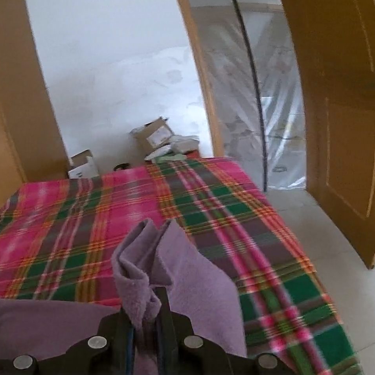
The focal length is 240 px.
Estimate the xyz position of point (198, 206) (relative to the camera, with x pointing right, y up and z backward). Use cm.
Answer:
(2.0, -3.4, -44.6)

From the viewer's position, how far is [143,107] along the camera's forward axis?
1449mm

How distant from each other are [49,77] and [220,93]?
1182mm

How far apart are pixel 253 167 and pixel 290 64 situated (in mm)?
938

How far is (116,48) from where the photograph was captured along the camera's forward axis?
1.29 m

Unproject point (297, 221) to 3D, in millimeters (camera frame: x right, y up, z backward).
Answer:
(776, -207, -1571)

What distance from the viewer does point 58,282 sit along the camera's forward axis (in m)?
0.29

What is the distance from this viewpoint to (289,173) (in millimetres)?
1963

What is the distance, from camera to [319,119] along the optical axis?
150.2cm

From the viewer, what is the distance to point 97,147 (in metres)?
1.52

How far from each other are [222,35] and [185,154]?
3.353 feet

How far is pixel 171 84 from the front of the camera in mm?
1404

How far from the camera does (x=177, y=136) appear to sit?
136.9 cm

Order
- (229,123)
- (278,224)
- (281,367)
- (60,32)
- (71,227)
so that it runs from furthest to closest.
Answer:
(229,123)
(60,32)
(71,227)
(278,224)
(281,367)

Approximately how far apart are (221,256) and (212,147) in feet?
4.33

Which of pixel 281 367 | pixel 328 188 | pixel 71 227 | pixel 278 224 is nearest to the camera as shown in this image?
pixel 281 367

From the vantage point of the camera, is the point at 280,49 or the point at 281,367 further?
the point at 280,49

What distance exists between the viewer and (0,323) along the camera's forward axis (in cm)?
19.7

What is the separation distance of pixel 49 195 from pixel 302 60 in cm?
183.3

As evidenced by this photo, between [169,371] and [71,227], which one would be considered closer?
[169,371]

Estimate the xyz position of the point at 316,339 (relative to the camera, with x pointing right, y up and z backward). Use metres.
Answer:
(0.127, -0.129, -0.169)

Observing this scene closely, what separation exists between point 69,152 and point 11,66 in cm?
74.3

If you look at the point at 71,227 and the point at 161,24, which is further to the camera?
the point at 161,24
